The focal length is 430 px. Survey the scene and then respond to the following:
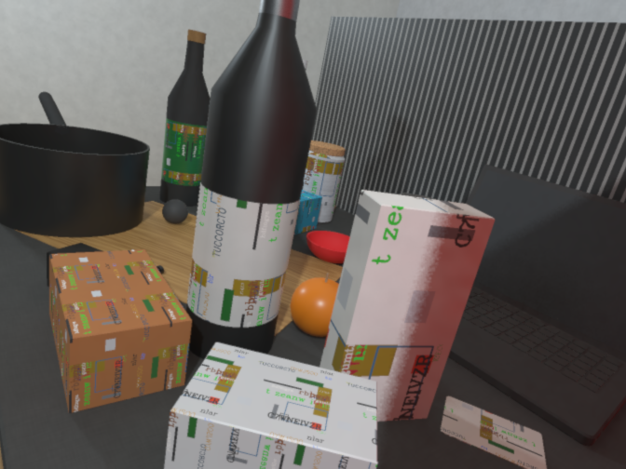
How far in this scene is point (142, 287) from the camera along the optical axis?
370 millimetres

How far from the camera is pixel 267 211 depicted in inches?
13.73

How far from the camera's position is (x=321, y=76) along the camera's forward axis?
1.041 meters

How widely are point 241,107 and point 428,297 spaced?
0.657 feet

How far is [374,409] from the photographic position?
10.13 inches

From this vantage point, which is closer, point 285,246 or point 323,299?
point 285,246

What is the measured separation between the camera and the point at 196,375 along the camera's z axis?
25.7 cm

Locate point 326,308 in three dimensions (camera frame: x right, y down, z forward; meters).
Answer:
(0.014, 0.075, 0.434)

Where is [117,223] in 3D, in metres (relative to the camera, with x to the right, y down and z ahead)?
(-0.277, -0.015, 0.616)

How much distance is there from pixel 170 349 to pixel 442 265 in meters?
0.218

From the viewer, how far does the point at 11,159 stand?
539 mm

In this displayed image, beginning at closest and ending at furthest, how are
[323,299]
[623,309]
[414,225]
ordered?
[414,225]
[323,299]
[623,309]

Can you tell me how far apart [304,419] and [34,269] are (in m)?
0.399

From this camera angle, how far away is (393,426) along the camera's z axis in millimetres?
357

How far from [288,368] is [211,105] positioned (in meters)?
0.208

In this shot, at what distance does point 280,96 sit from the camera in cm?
32.2
